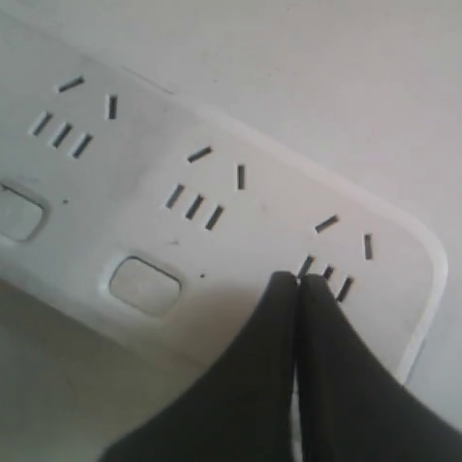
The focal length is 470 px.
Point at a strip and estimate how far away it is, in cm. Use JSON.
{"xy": [188, 184], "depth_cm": 13.9}
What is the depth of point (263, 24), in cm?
16.2
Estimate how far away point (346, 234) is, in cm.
13.9
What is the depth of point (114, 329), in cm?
12.9
